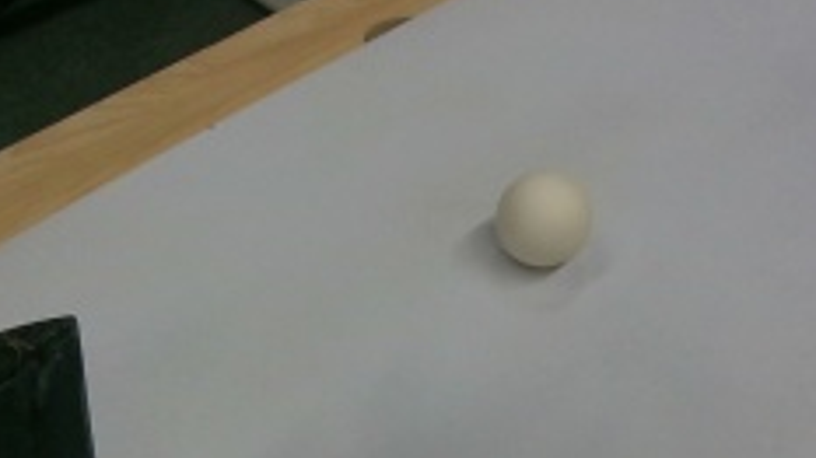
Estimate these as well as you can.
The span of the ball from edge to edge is 0.039 m.
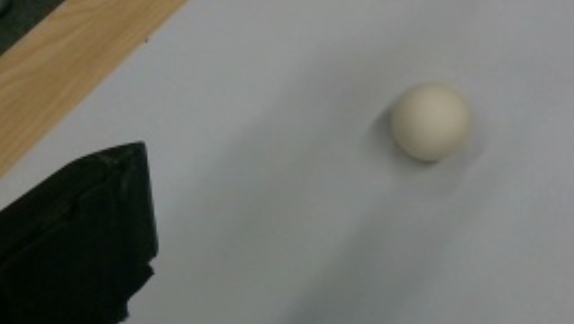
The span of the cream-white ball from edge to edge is 0.039 m.
